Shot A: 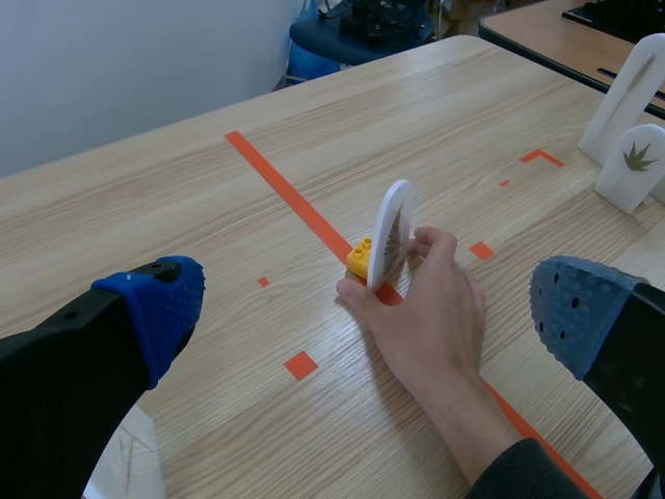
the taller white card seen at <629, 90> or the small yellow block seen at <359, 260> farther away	taller white card
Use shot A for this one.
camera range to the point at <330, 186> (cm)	47.0
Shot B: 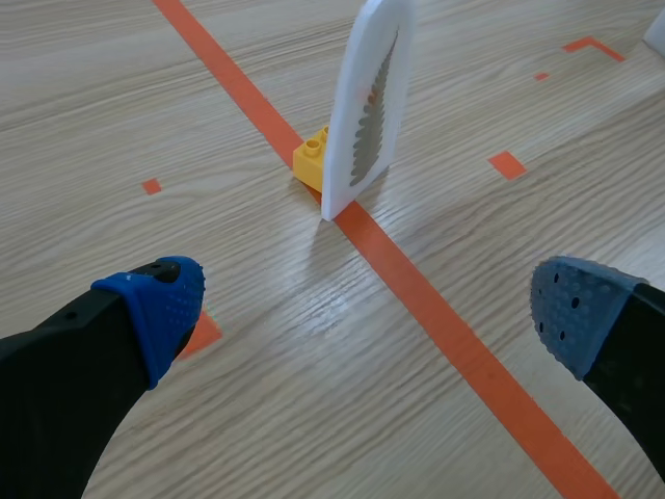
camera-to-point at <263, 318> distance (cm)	19.0
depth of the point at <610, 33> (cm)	38.4
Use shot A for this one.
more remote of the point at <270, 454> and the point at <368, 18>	point at <368, 18>
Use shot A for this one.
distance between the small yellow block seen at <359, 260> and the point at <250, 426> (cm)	16.5
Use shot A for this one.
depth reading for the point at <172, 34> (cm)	129.4
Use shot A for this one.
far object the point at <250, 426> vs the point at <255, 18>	point at <255, 18>
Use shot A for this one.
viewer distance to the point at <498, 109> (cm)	59.9
